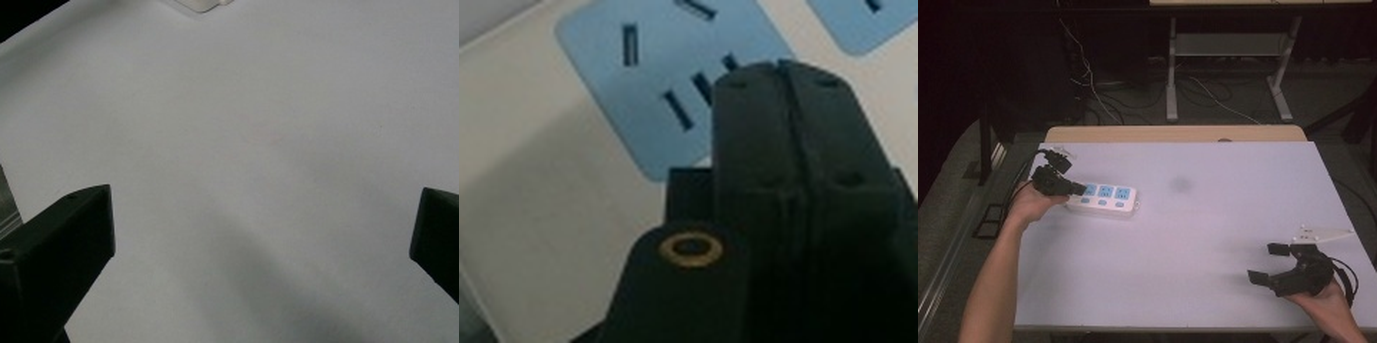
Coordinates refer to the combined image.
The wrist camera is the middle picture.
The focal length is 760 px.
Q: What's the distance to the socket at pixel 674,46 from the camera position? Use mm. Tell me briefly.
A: 133 millimeters, roughly.
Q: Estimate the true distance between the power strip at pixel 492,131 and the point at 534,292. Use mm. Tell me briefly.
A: Just about 27 millimeters.
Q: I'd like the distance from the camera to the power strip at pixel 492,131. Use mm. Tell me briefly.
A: Roughly 128 millimeters from the viewpoint.
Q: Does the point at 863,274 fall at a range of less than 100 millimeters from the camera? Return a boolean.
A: true
